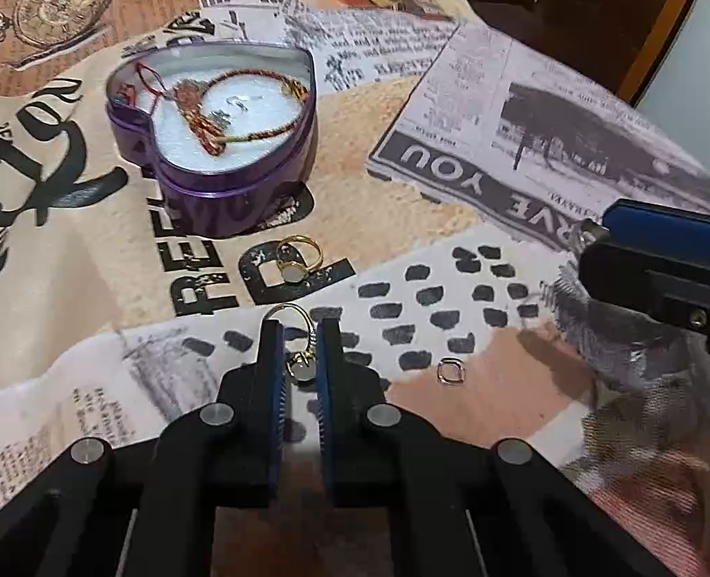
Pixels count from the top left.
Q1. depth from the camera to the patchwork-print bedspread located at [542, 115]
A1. 9.2 in

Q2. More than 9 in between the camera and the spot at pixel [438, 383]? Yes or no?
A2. no

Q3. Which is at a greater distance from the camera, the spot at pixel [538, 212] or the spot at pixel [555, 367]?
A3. the spot at pixel [538, 212]

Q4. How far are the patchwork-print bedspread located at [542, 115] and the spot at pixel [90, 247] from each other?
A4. 10.2 in

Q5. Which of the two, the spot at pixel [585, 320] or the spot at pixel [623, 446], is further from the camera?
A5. the spot at pixel [585, 320]

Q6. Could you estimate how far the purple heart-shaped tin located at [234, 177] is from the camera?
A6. 5.5 in

